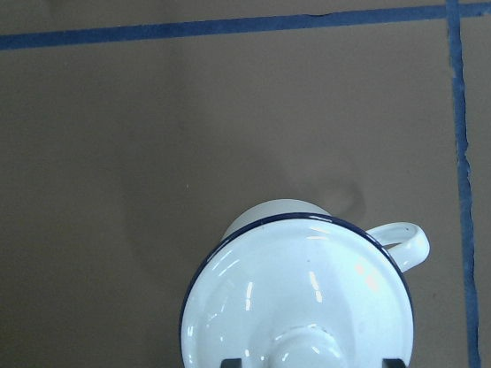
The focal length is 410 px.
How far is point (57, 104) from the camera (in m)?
0.278
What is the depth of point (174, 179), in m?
0.284
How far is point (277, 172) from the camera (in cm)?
28.9
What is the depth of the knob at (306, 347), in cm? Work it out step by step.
Real size ≈ 2.5 cm
Edge pixels: (274, 347), (338, 347)
Size in pixels = 338 - 274 = 64 px
Distance = focal length · real size / size in pixels = 410 · 2.5 / 64 = 16.0 cm
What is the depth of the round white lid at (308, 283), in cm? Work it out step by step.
Real size ≈ 9.2 cm
Edge pixels: (190, 283), (405, 283)
Size in pixels = 405 - 190 = 215 px
Distance = focal length · real size / size in pixels = 410 · 9.2 / 215 = 17.5 cm
